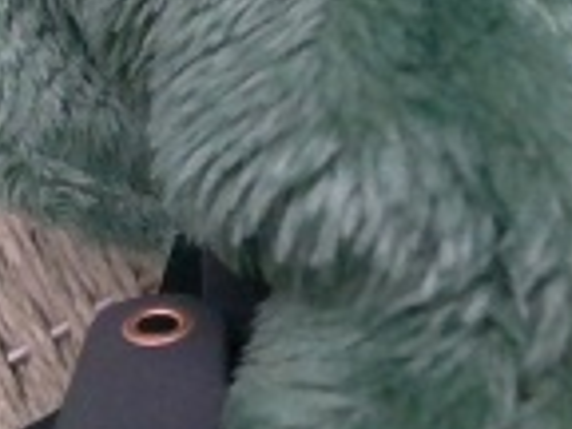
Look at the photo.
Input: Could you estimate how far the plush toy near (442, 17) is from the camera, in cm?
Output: approx. 7.1 centimetres
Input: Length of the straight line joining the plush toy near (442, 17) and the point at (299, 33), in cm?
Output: approx. 1.2 centimetres
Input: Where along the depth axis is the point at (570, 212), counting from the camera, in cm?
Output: approx. 6.6 centimetres
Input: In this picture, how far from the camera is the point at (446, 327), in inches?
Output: approx. 2.6 inches
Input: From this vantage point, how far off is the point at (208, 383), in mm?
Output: approx. 74 millimetres
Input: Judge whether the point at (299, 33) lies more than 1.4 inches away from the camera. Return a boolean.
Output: true
